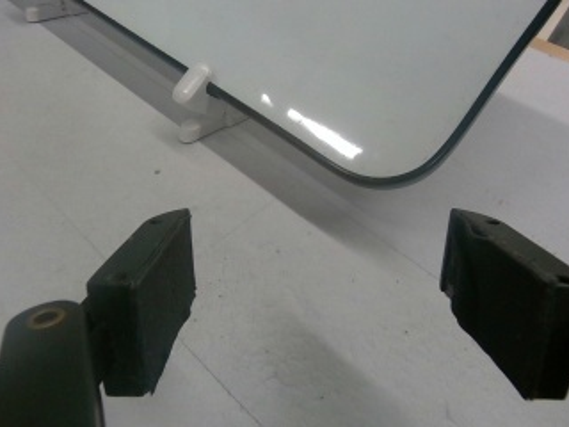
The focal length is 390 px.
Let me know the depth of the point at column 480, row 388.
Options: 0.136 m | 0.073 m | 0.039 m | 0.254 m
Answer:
0.136 m
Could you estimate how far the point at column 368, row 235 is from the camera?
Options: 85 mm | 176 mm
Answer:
176 mm
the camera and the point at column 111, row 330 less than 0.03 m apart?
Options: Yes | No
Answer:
No
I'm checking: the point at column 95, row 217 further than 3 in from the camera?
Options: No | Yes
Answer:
Yes
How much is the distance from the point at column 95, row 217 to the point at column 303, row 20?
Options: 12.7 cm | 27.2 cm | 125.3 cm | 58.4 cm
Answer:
12.7 cm
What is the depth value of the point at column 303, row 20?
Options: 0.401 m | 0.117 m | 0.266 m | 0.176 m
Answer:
0.176 m
